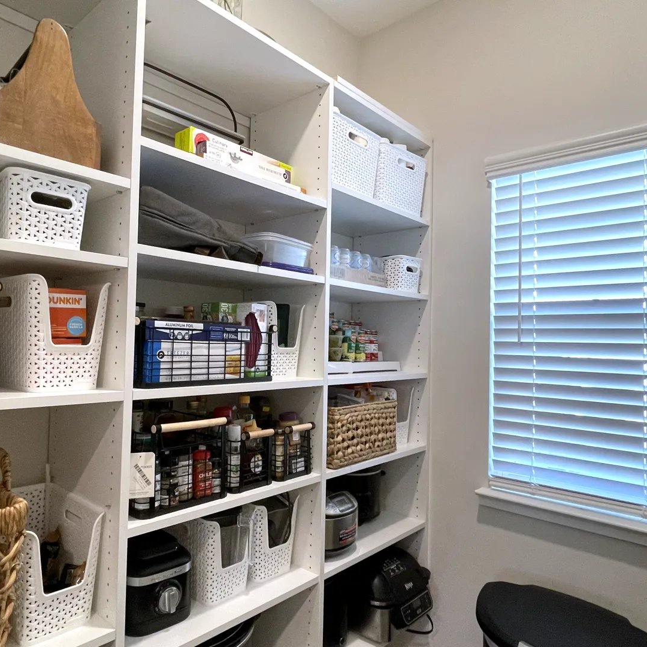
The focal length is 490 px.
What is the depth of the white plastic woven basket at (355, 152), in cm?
165.2
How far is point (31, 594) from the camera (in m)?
1.027
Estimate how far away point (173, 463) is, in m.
1.181
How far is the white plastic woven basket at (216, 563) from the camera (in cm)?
127.5
